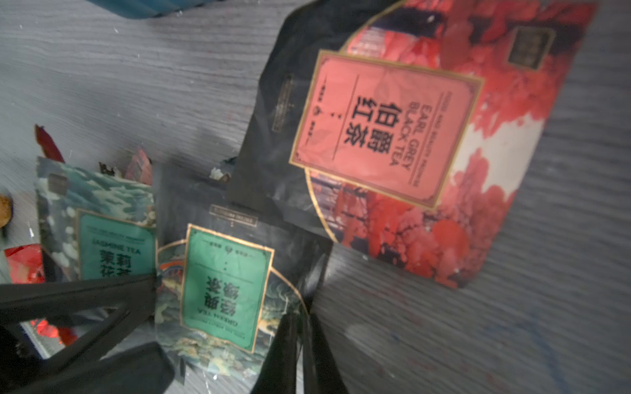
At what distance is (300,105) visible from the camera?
0.077 metres

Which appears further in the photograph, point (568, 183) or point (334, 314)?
point (334, 314)

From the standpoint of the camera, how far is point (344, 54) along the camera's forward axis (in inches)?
2.79

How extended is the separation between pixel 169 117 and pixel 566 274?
17.2cm

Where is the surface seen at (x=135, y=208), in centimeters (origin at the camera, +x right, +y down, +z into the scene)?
(-7.2, 0.4, 9.3)

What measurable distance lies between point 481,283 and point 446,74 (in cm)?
6.0

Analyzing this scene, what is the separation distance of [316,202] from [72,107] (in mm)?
218

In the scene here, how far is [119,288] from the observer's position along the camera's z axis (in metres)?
0.094

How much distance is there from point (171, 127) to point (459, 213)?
141 mm

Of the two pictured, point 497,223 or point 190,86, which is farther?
point 190,86

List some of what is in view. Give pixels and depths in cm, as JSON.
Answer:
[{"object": "green label", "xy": [225, 283], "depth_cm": 8.5}, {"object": "red Earl Grey bag", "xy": [393, 130], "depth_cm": 6.7}]

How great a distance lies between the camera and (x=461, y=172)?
0.063 m

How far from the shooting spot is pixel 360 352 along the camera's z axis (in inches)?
3.44

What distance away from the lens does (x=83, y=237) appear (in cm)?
9.9

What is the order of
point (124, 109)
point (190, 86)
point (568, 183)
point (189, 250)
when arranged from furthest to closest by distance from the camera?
point (124, 109)
point (190, 86)
point (189, 250)
point (568, 183)

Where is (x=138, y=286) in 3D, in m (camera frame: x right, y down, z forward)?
(-0.072, 0.035, 0.095)

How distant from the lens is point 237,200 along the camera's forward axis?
3.16 inches

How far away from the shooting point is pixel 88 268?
103mm
